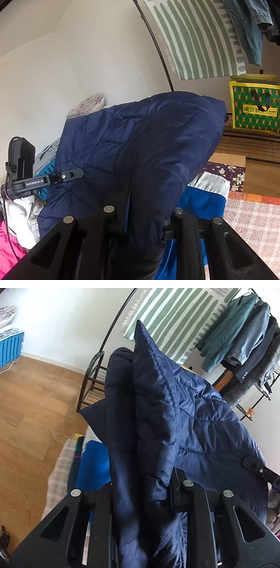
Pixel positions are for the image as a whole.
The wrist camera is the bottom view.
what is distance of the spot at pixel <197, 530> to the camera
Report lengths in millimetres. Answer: 39 mm
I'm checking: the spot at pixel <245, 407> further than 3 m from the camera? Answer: No
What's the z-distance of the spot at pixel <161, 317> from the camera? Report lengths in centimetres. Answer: 56.5 cm
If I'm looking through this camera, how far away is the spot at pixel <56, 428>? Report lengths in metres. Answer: 0.689 m
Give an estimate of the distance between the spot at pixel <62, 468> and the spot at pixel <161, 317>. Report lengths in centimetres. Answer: 85.8 cm
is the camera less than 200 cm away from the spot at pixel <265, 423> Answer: Yes
